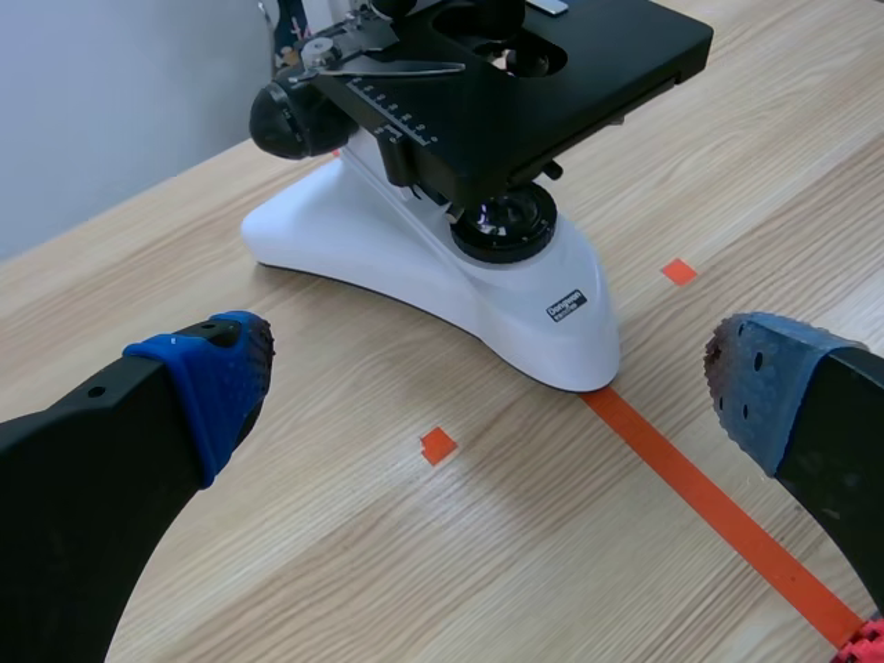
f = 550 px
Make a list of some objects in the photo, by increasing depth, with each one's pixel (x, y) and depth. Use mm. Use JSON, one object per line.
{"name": "black and white microscope", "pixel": [445, 118], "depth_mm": 214}
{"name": "orange tape strip", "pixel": [836, 622], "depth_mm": 260}
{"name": "orange tape square", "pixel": [437, 445], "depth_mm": 334}
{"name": "orange tape square", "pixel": [678, 271], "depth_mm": 387}

